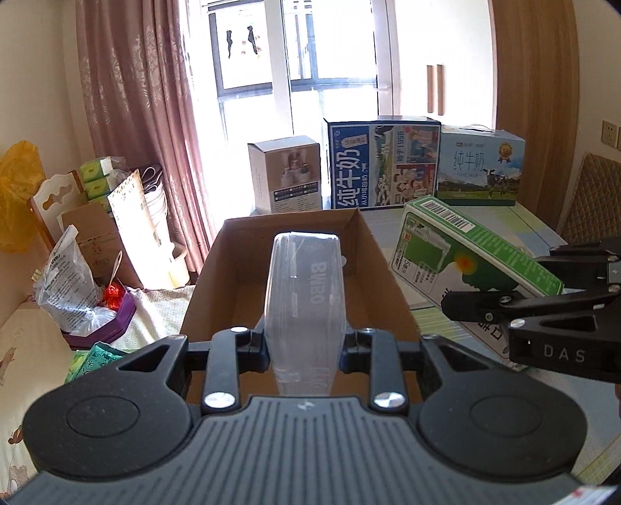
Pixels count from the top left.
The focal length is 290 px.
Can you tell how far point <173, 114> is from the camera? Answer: 1.31 metres
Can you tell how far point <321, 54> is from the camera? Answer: 1.91 metres
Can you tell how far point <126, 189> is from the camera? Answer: 0.99 metres
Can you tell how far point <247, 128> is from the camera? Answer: 2.84 metres
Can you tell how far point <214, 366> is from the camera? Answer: 0.07 metres
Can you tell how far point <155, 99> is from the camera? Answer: 1.23 metres
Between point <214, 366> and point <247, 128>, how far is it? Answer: 3.10 metres
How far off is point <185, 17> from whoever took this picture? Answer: 1.08 metres
